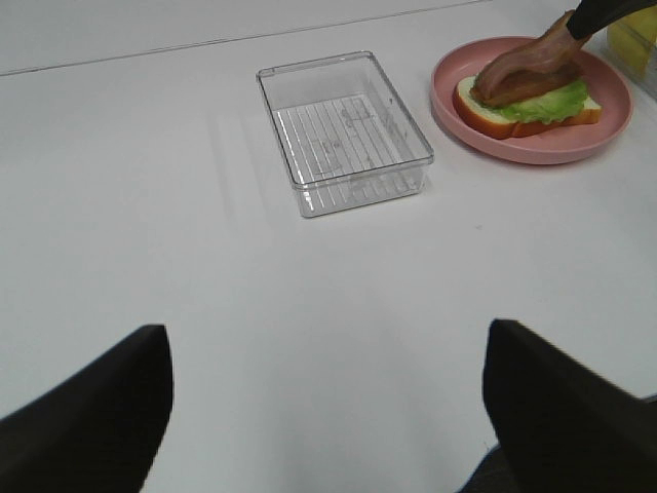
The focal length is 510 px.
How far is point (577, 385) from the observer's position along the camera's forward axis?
0.087 meters

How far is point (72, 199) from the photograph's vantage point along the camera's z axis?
0.497m

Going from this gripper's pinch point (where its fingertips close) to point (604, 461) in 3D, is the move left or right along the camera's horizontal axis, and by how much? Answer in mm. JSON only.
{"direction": "right", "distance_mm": 41}

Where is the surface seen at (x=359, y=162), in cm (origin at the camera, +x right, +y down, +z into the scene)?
(3.5, -6.3, 52.4)

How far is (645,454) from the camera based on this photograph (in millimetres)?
67

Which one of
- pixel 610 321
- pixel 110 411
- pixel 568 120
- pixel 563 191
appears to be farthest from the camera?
pixel 568 120

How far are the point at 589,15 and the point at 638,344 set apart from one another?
28.5 cm

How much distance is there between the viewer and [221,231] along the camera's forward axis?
46.7 centimetres

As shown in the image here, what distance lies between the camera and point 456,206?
48.1 cm

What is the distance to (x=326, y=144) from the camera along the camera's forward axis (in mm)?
545

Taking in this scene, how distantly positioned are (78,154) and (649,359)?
21.80 inches

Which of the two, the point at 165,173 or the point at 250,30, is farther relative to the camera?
the point at 250,30

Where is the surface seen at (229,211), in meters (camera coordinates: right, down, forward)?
(-0.093, -0.012, 0.484)

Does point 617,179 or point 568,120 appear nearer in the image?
point 617,179

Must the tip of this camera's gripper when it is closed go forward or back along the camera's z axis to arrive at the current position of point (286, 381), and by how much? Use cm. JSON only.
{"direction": "forward", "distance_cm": 25.1}

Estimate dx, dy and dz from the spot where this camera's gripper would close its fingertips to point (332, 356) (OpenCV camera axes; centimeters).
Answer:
(0.4, 6.9, 26.3)

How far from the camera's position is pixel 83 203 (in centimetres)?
49.4

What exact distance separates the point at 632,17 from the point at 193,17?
1.838 ft

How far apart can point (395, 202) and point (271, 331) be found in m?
0.176

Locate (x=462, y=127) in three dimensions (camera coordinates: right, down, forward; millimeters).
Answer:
(140, -99, 523)

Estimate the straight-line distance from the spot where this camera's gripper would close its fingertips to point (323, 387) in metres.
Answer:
0.262

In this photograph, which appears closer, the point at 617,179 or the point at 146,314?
the point at 146,314

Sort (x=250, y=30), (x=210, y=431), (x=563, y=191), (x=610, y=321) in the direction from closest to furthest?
(x=210, y=431) < (x=610, y=321) < (x=563, y=191) < (x=250, y=30)

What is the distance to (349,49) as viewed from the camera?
2.179 feet

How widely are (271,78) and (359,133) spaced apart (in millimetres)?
114

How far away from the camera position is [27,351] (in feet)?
1.286

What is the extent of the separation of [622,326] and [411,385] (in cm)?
17.4
